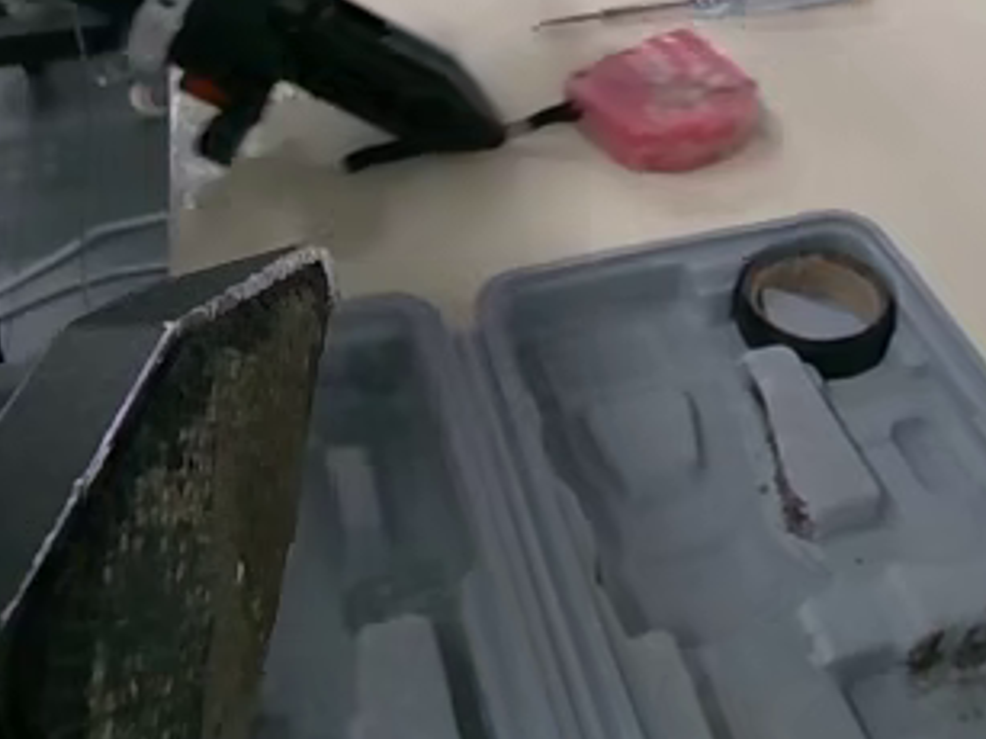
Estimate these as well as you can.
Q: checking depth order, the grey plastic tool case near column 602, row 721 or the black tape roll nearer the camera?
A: The grey plastic tool case.
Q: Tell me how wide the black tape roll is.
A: Around 4.4 centimetres.
